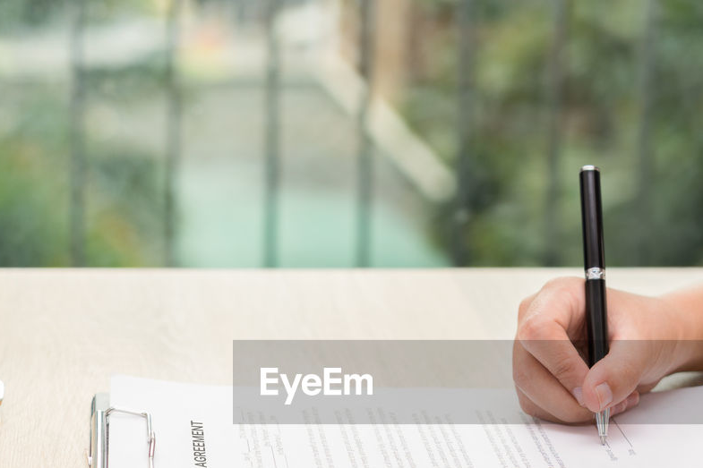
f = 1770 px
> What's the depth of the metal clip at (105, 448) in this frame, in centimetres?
73
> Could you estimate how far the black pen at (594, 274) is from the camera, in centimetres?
82
